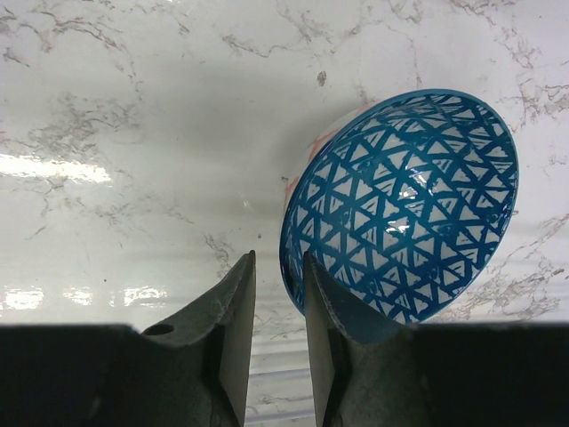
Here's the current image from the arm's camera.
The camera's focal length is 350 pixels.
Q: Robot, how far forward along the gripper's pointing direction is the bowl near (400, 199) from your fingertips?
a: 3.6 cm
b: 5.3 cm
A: b
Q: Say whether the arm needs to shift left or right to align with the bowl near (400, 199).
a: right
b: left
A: a
